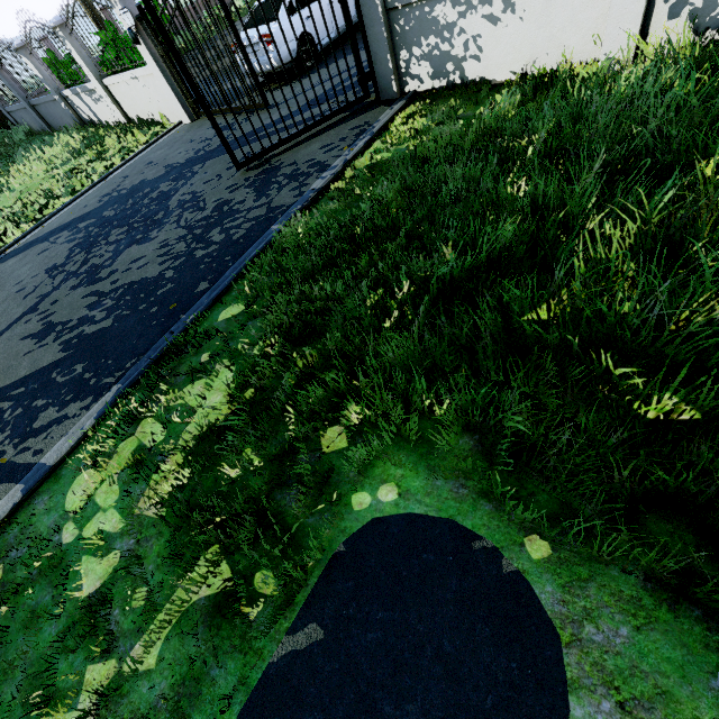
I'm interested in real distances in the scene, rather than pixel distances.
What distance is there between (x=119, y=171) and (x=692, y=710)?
1182 centimetres

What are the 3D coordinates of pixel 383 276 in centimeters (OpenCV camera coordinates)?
(22, -77, 333)

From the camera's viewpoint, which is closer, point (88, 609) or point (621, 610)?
point (621, 610)

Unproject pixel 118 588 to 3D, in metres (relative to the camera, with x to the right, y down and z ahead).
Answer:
(-1.59, 1.51, 2.38)

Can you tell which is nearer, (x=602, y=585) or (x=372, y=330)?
(x=602, y=585)

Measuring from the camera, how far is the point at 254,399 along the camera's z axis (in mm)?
3025

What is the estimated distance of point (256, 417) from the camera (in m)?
2.70

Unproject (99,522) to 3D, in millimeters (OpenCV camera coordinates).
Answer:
(-1995, 1254, 2758)

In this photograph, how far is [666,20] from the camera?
13.1 feet

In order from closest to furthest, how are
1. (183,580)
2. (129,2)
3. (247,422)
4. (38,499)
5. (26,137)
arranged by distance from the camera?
(183,580), (247,422), (38,499), (129,2), (26,137)

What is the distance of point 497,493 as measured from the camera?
2047 millimetres

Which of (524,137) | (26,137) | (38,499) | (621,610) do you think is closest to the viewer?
(621,610)

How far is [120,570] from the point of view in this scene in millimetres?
2453

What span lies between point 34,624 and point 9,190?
1235 cm

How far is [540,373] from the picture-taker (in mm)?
2234

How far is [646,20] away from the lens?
4.08 m

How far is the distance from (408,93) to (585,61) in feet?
8.44

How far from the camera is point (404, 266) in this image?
315 centimetres

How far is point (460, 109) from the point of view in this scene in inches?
206

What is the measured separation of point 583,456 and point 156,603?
8.71 ft

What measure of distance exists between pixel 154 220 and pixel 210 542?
5756 mm

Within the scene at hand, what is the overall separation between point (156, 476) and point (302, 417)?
4.19 feet
